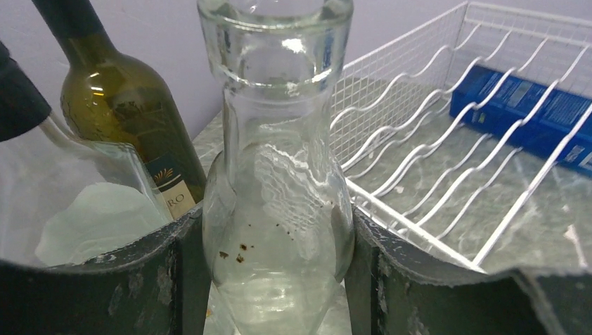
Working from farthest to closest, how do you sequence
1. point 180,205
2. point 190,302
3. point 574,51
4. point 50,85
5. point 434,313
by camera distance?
point 574,51, point 50,85, point 180,205, point 190,302, point 434,313

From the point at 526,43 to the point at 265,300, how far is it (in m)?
0.464

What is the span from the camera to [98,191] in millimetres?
149

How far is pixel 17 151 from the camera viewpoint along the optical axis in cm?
11.9

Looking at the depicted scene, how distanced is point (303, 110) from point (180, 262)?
58 mm

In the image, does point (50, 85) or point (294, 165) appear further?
point (50, 85)

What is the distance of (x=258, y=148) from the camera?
0.100 m

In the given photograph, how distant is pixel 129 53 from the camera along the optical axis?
1.263 ft

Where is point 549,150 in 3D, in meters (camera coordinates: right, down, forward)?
(0.316, -0.021, 0.376)

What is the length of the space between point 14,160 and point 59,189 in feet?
0.075

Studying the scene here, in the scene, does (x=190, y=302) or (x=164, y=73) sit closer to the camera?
(x=190, y=302)

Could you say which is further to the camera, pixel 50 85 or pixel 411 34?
pixel 411 34

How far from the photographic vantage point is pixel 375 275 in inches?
3.22

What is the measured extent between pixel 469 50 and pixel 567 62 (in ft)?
0.380

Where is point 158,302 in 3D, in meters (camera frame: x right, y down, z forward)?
(-0.033, 0.032, 0.071)

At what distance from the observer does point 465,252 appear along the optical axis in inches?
12.26

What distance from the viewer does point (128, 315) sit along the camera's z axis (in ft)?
0.196

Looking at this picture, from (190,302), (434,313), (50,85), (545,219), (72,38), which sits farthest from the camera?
(545,219)

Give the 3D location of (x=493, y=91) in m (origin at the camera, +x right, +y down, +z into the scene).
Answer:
(0.231, -0.089, 0.354)

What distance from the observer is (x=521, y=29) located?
0.384 meters

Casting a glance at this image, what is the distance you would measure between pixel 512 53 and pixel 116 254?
0.500m

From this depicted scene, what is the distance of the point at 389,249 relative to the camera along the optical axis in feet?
0.282

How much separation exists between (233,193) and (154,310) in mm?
43
